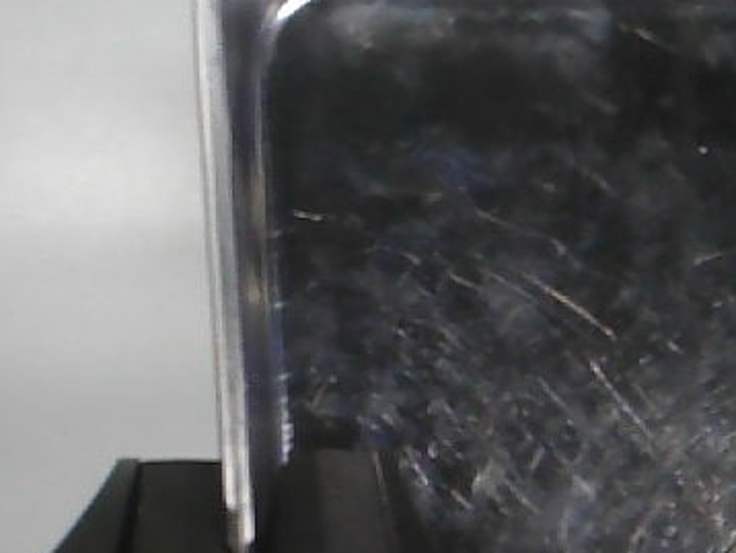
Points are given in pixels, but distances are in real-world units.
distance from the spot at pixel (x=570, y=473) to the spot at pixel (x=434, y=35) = 6.8 cm
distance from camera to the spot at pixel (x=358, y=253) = 14.7 cm
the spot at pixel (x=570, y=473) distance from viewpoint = 15.0 cm
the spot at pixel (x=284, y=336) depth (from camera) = 14.3 cm
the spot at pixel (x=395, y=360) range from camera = 14.6 cm
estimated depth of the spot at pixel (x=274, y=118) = 15.4 cm
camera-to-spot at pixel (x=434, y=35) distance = 15.8 cm
